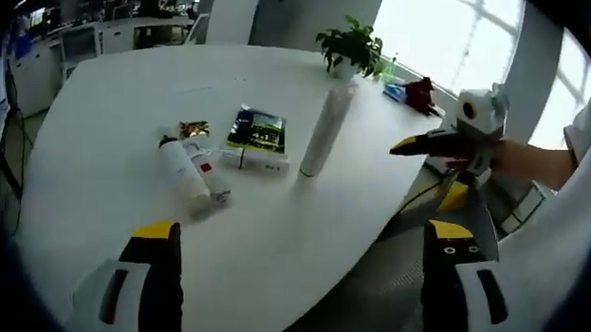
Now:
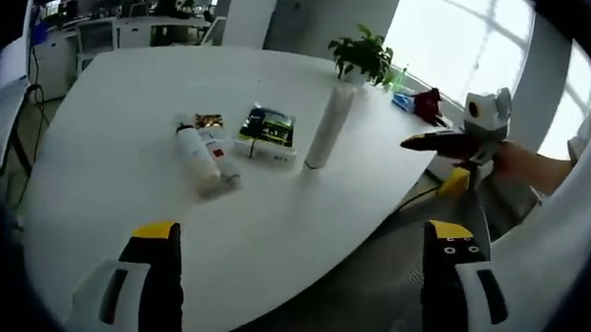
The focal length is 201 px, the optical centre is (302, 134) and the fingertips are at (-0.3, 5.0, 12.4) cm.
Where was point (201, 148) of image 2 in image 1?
[186, 164]
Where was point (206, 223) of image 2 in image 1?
[198, 246]
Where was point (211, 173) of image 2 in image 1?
[199, 192]
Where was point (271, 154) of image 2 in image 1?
[263, 163]
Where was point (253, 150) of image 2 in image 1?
[243, 160]
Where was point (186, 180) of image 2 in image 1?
[174, 200]
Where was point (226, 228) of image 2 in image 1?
[220, 251]
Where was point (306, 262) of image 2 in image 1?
[308, 279]
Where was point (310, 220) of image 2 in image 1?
[309, 234]
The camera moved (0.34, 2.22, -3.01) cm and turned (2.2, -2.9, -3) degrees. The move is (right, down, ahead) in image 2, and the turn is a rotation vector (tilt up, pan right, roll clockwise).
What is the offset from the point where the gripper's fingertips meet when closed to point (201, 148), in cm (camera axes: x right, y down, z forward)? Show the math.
Same point in image 1: (186, 164)
Lens distortion: too large to triangulate
Estimated depth ≈ 29.2 cm
Right of the camera ≈ -16.3 cm
Down from the camera ≈ 2.2 cm
From the fingertips = (right, down, depth) - fingertips = (-16.3, 2.2, 29.2) - (-0.3, 5.0, 12.4) = (-16.0, -2.8, 16.8) cm
Between the fingers? no
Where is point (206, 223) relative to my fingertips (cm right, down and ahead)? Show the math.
Same point in image 1: (198, 246)
Lens distortion: too large to triangulate
Estimated depth ≈ 22.8 cm
Right of the camera ≈ -12.9 cm
Down from the camera ≈ 11.9 cm
From the fingertips = (right, down, depth) - fingertips = (-12.9, 11.9, 22.8) - (-0.3, 5.0, 12.4) = (-12.6, 6.9, 10.4) cm
Between the fingers? no
